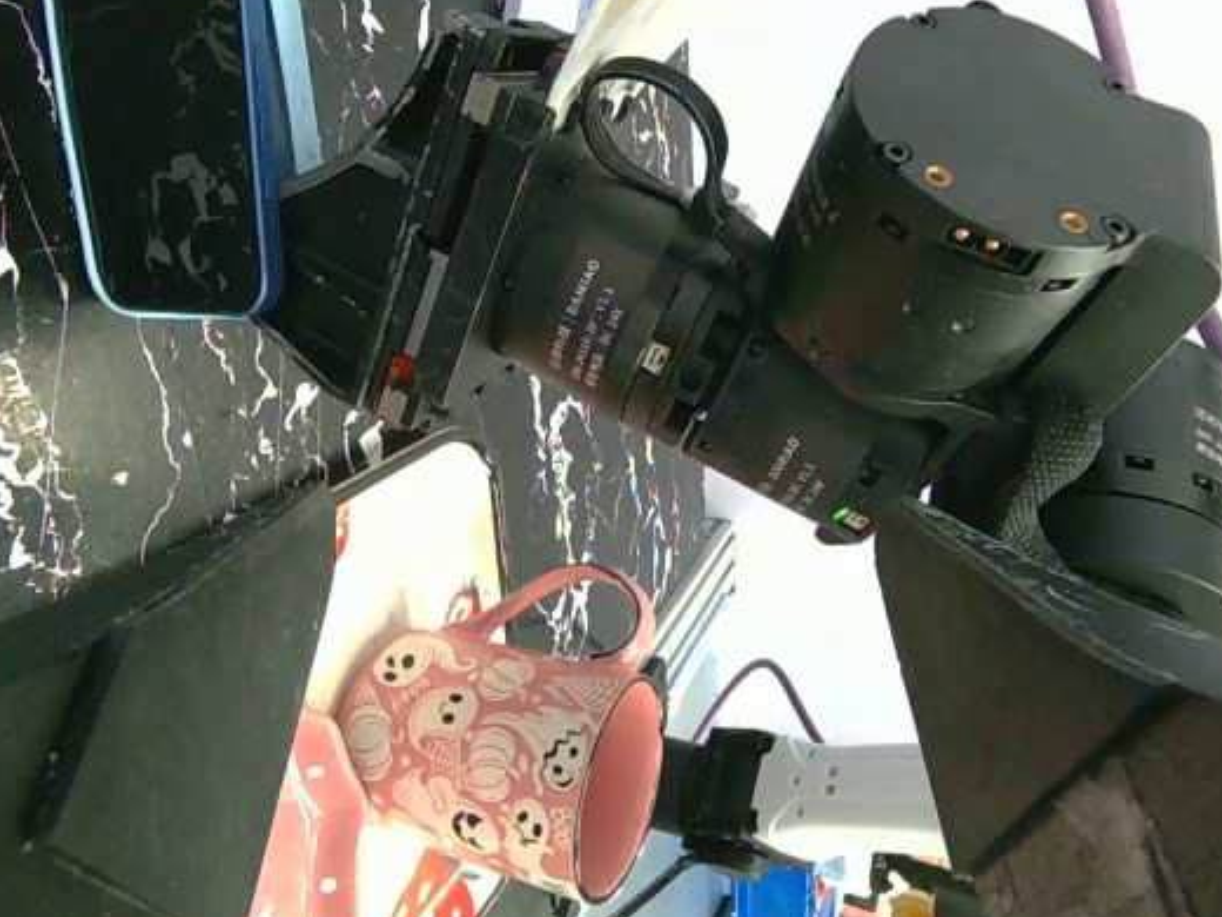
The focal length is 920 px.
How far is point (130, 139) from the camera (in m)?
0.237
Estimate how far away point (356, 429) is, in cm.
38.6
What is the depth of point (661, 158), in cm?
67.3
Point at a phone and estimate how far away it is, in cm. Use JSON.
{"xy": [165, 74], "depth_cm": 22.9}
